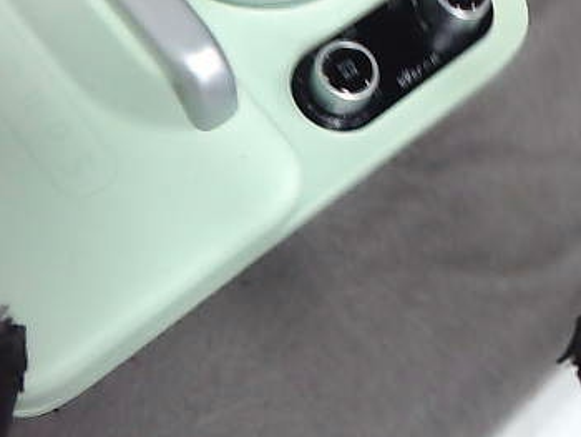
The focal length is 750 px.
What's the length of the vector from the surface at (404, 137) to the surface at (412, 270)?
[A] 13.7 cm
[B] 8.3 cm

B

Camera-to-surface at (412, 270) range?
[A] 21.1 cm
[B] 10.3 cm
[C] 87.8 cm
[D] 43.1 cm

D

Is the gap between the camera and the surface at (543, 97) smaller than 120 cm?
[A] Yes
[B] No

A

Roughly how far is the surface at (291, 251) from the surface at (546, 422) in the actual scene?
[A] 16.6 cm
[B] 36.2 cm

A

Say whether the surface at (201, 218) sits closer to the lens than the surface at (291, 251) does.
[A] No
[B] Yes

B

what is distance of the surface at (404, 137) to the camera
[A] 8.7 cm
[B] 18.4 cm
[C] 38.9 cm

C

